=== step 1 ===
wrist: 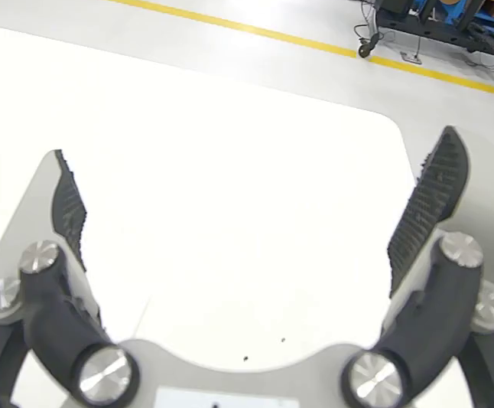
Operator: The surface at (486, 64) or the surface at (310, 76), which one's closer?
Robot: the surface at (310, 76)
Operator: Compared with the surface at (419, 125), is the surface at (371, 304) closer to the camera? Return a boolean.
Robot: true
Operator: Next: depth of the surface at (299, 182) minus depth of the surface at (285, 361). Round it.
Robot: 0.1 meters
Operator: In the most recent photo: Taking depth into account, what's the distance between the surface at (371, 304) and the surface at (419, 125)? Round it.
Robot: 1.6 meters
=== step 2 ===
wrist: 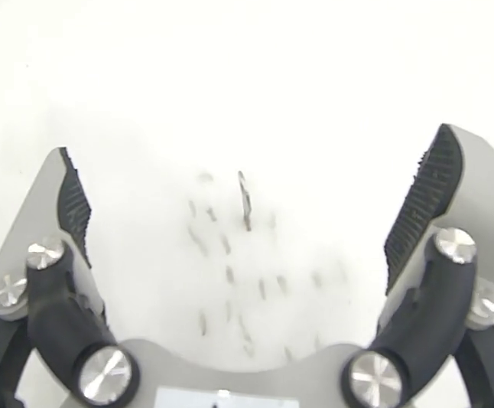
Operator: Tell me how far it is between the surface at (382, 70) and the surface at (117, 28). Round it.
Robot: 0.2 meters
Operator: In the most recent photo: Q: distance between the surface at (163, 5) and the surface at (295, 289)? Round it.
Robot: 0.2 meters
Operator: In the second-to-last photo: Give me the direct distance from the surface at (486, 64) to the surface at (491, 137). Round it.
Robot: 0.9 meters
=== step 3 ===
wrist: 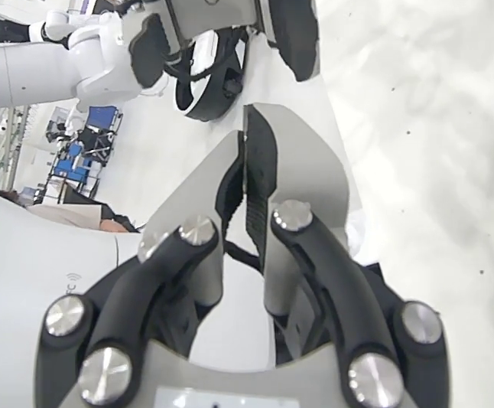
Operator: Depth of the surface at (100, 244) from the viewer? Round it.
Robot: 0.4 meters
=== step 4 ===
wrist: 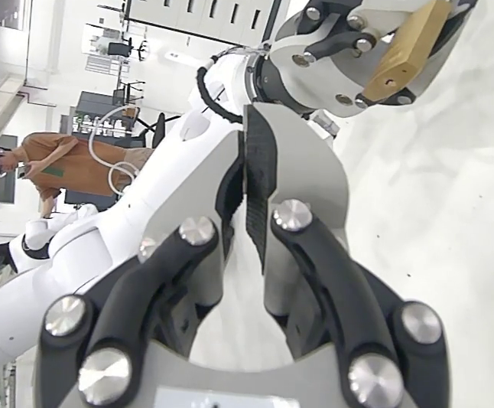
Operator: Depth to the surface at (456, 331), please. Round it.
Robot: 0.3 meters
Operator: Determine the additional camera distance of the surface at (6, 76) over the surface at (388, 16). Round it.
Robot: 5.1 meters
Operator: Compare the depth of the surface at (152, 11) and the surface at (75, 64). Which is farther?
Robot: the surface at (75, 64)
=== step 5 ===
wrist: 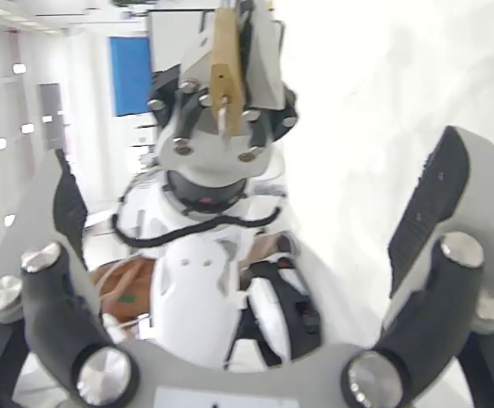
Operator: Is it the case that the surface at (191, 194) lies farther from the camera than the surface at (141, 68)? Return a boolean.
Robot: false
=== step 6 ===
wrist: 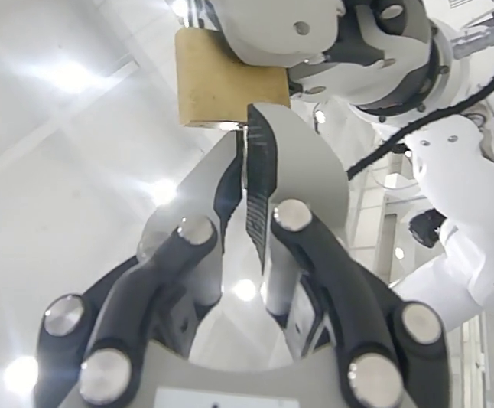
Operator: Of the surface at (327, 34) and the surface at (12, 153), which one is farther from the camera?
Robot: the surface at (12, 153)
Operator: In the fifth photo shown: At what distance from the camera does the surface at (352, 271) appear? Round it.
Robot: 0.5 meters
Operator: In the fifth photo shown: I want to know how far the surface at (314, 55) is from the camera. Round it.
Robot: 0.5 meters
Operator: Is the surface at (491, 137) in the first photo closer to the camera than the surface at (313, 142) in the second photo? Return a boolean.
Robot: false
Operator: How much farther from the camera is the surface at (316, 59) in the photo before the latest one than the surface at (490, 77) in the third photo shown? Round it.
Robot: 0.2 meters
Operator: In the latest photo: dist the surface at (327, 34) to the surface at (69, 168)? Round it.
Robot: 3.3 meters
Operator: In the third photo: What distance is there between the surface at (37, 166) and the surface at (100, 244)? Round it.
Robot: 4.3 meters
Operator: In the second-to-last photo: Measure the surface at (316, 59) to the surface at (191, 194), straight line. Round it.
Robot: 0.3 meters
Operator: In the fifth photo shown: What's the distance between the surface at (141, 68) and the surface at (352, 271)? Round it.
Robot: 1.8 meters
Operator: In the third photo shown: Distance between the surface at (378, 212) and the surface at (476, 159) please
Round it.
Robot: 0.1 meters
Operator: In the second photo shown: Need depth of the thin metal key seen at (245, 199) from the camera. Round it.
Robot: 0.2 meters
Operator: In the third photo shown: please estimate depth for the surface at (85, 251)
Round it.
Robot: 0.4 meters
